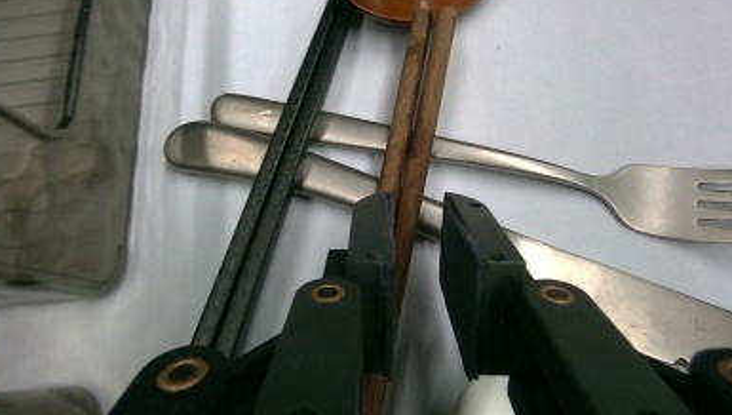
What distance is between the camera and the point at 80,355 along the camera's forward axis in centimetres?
12.4

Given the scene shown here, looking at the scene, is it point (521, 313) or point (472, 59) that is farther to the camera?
point (472, 59)

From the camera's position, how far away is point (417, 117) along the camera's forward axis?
0.406 feet

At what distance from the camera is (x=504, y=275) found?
0.234 feet

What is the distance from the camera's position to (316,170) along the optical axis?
0.426ft

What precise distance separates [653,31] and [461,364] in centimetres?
13.5

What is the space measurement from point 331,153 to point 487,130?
0.172 ft

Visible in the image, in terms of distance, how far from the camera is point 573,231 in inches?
4.84

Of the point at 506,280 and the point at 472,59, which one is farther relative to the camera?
the point at 472,59

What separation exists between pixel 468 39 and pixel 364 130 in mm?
54

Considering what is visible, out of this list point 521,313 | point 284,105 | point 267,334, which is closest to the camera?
point 521,313

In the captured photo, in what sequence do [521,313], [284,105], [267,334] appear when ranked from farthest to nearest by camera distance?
[284,105]
[267,334]
[521,313]

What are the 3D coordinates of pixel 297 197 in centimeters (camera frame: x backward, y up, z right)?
(-13.3, 0.3, -2.2)

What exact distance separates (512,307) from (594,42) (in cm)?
12.0

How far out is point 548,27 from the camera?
0.481 ft

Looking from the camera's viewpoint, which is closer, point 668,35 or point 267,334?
point 267,334

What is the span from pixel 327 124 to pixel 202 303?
0.068 meters

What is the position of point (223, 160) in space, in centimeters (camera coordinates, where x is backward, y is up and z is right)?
(-13.4, 1.5, -4.6)

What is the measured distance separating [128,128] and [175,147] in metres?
0.018

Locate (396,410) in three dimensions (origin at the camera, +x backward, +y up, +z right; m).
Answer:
(-0.113, -0.055, 0.008)

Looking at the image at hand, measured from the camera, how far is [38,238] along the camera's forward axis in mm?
101

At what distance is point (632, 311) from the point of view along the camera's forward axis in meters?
0.112

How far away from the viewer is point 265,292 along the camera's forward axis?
0.125 meters
